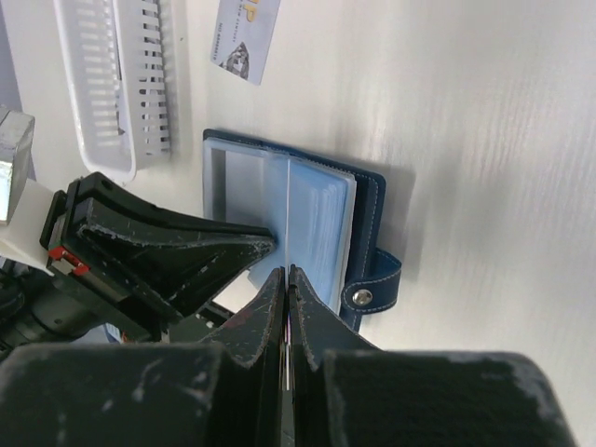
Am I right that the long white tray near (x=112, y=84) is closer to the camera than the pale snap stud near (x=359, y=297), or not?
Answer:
No.
